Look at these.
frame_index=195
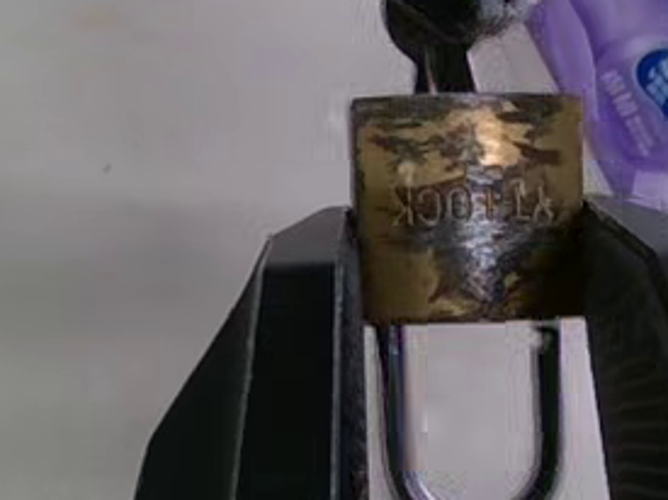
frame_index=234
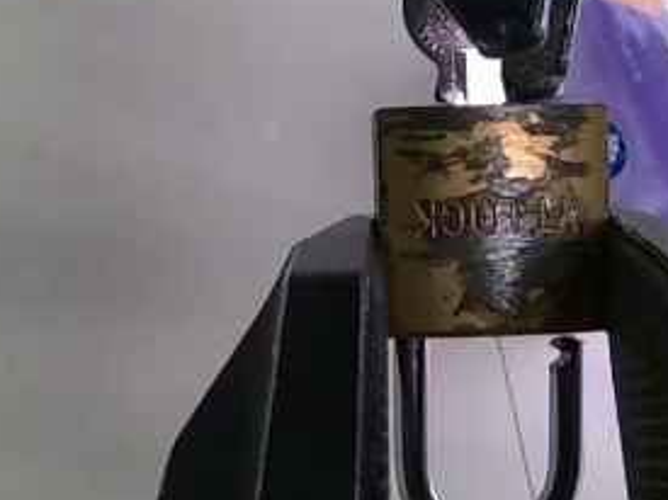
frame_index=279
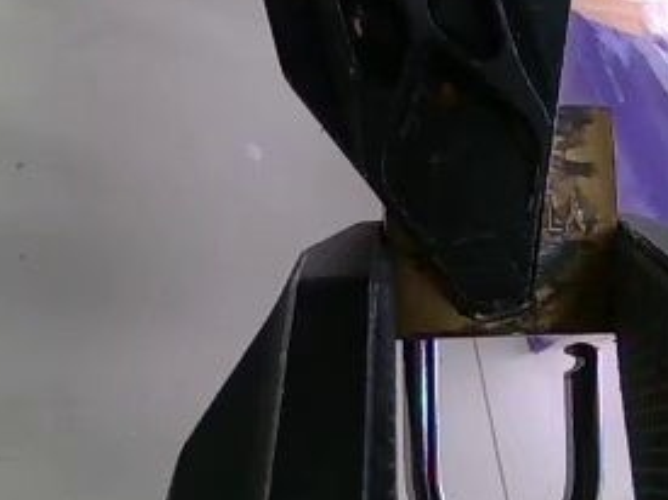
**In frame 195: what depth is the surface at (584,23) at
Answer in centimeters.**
That's 31.6 centimeters.

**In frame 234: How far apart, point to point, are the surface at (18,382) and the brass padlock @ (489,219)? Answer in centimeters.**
Around 11.7 centimeters, point to point.

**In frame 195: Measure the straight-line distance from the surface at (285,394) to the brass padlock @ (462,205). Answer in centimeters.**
I'd say 3.7 centimeters.

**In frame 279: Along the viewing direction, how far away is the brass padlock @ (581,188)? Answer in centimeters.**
Around 9.4 centimeters.

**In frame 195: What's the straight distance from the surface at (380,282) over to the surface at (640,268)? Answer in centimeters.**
They're about 2.9 centimeters apart.

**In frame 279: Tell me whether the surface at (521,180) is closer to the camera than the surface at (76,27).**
Yep

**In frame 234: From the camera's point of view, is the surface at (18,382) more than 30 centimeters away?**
Nope

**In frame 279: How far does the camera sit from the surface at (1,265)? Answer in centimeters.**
Maybe 19.1 centimeters.

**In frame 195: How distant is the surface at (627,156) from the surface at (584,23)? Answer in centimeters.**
4.7 centimeters or so.

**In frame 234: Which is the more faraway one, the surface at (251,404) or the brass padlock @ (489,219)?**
The brass padlock @ (489,219) is further.

